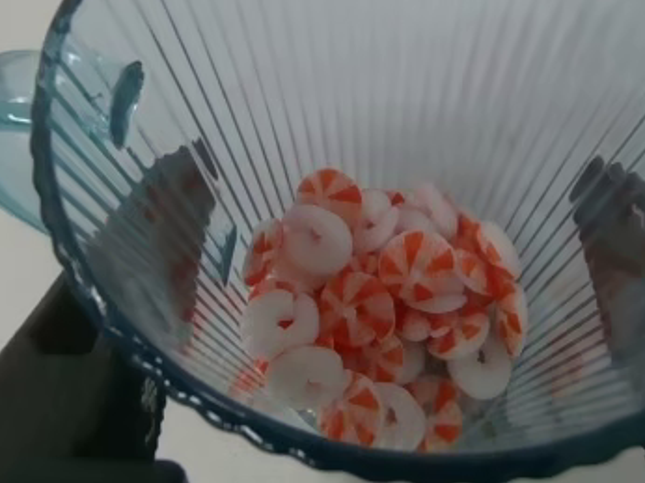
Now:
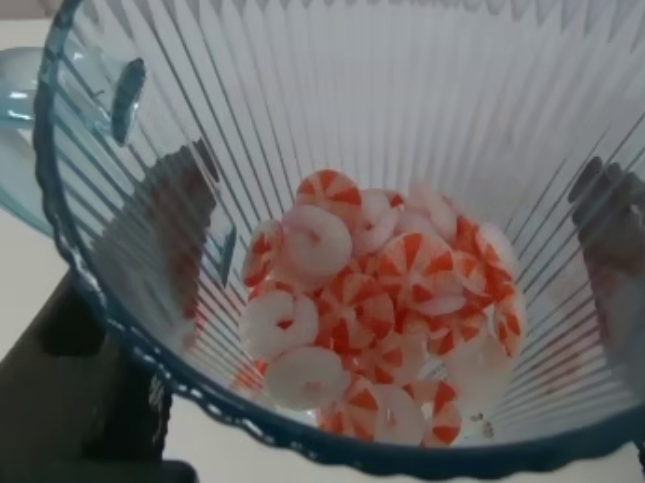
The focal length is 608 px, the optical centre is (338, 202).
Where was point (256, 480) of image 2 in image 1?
[200, 444]
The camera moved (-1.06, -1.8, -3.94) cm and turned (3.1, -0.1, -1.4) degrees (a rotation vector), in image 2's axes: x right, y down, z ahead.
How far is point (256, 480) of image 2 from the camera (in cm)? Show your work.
In image 1: (200, 444)
Lens distortion: small
Without the rotation = (200, 444) rotated by (-3.1, 0.1, 1.4) degrees = (191, 479)
Parallax in x = 191 − 256 = -65 px
Pixels from centre = 191 − 338 = -147 px
Depth = (focal length × move right − pixels from centre × move ahead) / parallax = (608 × (-1.06) − (-147) × (-3.94)) / (-65) = (-644.48 − 579.18) / (-65) = -1223.66 / (-65) = 18.8 cm
